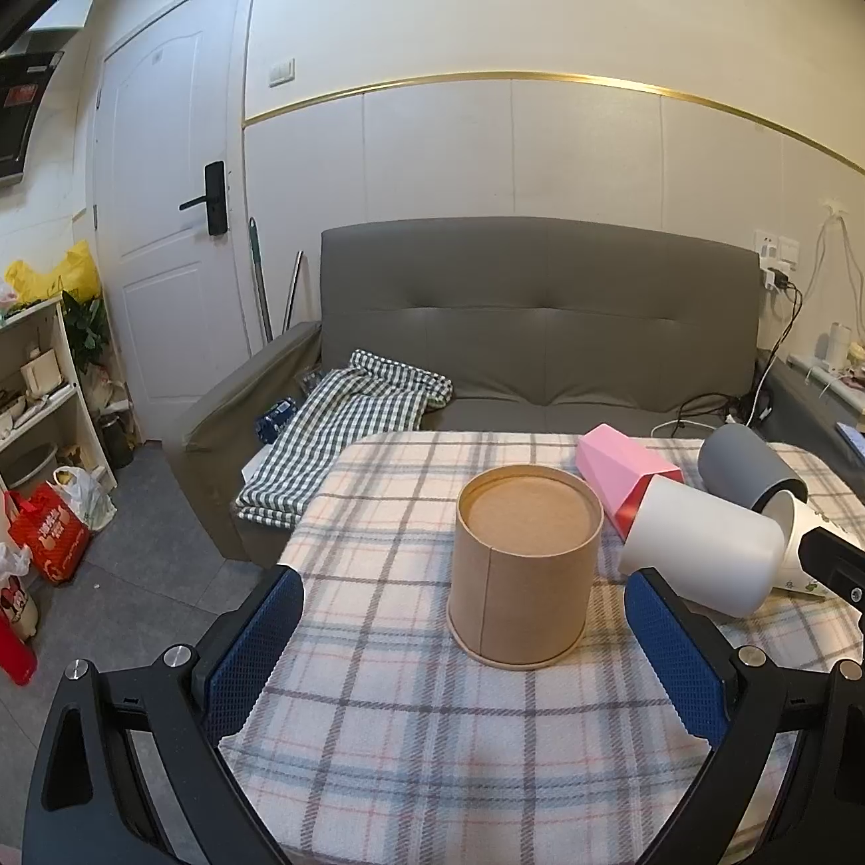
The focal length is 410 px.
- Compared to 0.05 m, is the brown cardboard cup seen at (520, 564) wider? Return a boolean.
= true
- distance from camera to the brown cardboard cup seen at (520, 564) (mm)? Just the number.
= 169
